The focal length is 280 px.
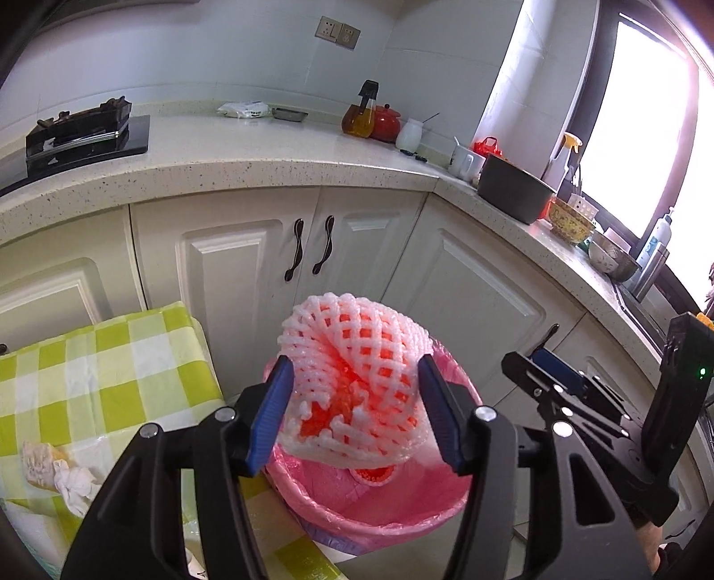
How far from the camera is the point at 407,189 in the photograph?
1.698ft

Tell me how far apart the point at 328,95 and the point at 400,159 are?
1.721 ft

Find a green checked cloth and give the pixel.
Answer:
[112,379]

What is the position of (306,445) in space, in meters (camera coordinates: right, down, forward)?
(-0.026, 0.080, 0.127)

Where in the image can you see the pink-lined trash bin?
(379, 531)

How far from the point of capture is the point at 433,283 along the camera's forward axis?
0.674 meters

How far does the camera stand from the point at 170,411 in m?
0.229

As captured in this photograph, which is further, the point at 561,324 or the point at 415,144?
the point at 415,144

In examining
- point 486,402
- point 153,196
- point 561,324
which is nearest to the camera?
point 153,196

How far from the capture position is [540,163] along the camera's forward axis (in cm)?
80.1

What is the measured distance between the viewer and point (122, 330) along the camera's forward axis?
0.884ft

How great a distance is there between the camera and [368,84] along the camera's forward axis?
63.4 cm

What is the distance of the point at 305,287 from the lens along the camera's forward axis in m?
0.567

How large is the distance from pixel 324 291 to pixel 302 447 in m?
0.501

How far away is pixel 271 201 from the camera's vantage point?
1.246 feet

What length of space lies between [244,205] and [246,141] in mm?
115

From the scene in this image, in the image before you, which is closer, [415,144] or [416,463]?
[416,463]

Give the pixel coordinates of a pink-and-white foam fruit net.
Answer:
[353, 348]

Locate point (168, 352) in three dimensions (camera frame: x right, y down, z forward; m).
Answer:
(-0.234, 0.073, 0.280)

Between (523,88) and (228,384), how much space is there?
136.6 centimetres
